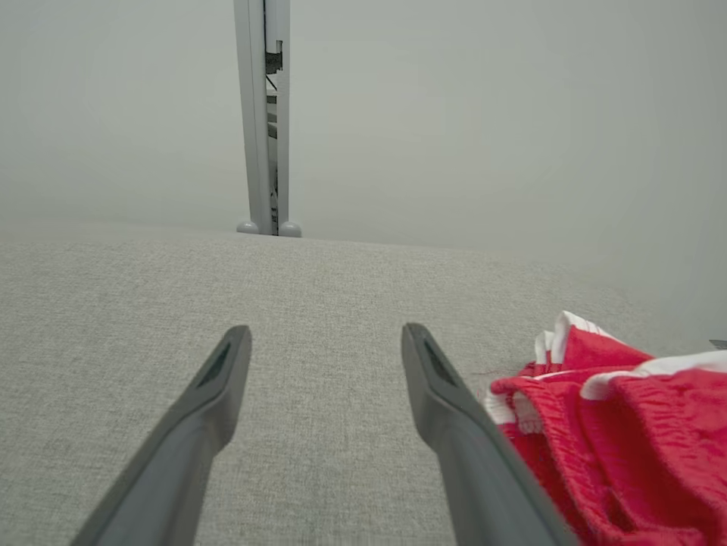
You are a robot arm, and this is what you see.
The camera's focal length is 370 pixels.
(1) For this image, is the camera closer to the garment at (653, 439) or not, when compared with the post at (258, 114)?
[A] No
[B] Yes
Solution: B
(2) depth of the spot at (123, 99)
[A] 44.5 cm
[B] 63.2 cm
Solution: A
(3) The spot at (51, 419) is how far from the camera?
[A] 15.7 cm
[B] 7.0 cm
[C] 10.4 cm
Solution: A
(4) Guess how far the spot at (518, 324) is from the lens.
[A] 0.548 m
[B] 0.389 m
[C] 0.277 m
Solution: C
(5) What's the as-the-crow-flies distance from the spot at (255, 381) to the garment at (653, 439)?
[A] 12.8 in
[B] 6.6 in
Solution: B
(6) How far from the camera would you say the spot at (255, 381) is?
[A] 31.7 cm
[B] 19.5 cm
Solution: B
